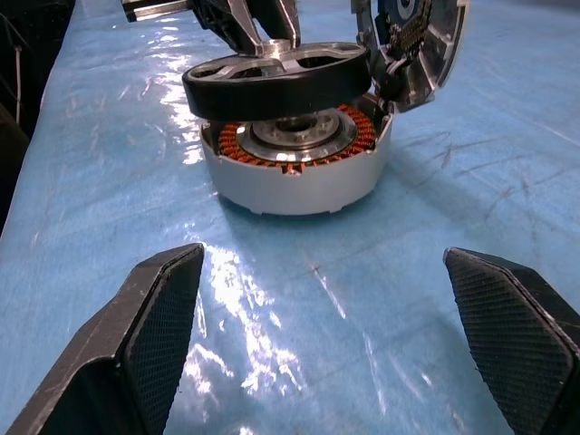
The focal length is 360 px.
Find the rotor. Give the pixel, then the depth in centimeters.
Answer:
[276, 81], 12.4 centimeters

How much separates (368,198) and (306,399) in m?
0.102

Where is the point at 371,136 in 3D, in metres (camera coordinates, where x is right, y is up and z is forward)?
(0.039, 0.037, 0.162)

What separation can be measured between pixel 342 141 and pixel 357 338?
0.081m

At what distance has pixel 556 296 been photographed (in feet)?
0.226

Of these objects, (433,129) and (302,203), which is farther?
(433,129)

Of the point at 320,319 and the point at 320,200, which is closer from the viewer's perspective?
the point at 320,319

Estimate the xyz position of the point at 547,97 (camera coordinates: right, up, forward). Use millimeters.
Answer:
(186, 85, 249)

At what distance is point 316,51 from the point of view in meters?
0.157

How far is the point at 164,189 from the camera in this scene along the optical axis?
0.670ft

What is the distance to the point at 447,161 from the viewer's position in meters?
0.198

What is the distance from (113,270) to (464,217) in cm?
16.1

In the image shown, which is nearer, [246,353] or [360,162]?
[246,353]

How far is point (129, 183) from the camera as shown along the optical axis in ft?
0.698

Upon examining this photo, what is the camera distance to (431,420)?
0.340 ft

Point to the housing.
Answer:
(295, 168)

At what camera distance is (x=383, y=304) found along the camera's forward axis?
0.134 m

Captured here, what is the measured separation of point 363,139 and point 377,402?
4.13 inches

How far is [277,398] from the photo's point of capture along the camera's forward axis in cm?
11.2
